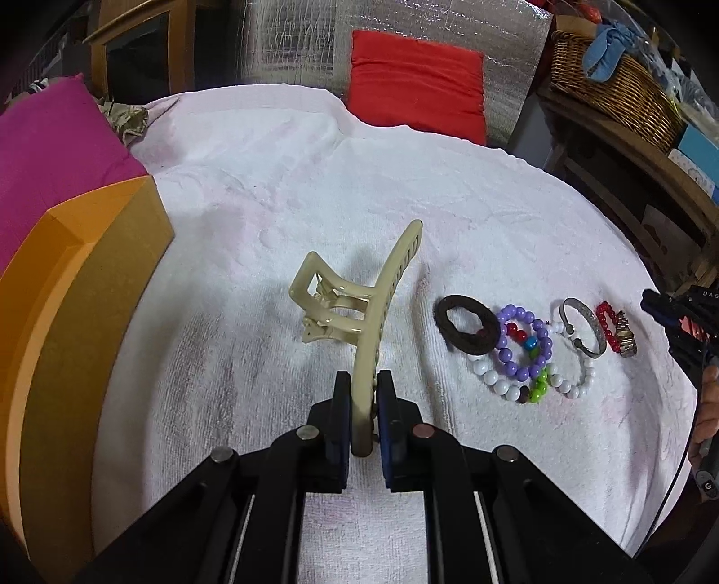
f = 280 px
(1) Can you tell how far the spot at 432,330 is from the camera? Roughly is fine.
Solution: The distance between the lens and the spot at 432,330 is 176 millimeters.
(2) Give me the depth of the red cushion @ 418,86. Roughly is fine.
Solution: The red cushion @ 418,86 is at a depth of 550 millimeters.
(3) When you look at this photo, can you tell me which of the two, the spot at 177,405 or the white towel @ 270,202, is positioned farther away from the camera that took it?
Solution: Between the spot at 177,405 and the white towel @ 270,202, the one lying at greater depth is the white towel @ 270,202.
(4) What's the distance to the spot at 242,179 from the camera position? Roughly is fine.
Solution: The spot at 242,179 is at a depth of 273 millimeters.
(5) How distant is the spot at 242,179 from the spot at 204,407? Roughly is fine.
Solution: The spot at 204,407 and the spot at 242,179 are 254 millimeters apart.
